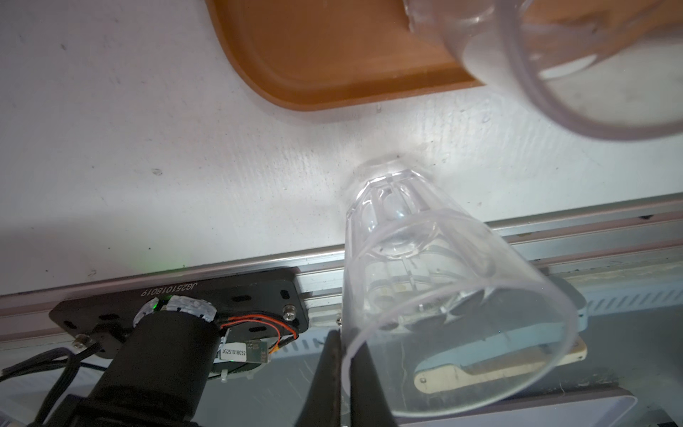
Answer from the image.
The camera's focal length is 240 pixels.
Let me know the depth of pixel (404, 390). 11.2 centimeters
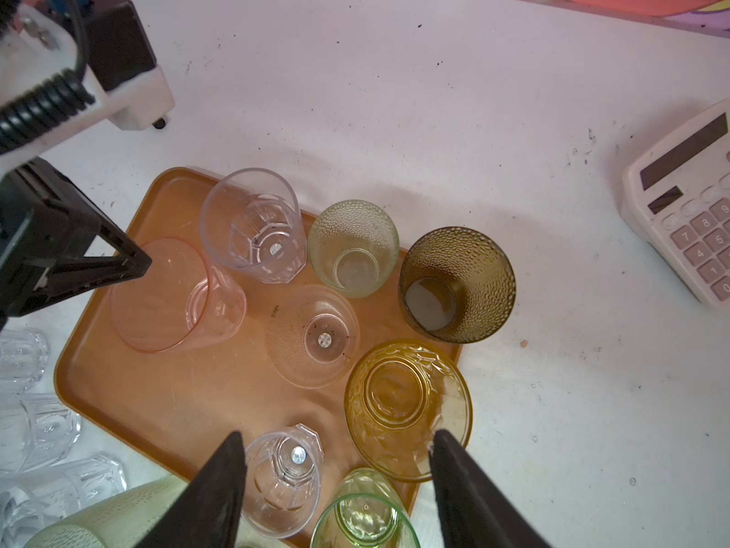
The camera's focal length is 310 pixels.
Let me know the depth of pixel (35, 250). 10.8 centimeters
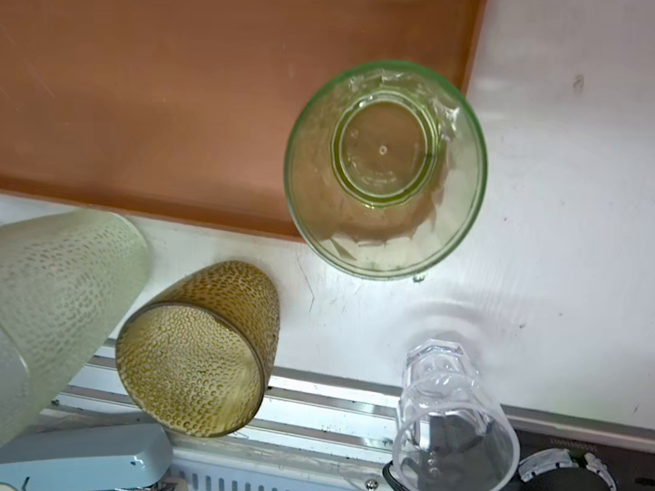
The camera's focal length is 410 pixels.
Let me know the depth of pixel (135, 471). 27.4 centimeters
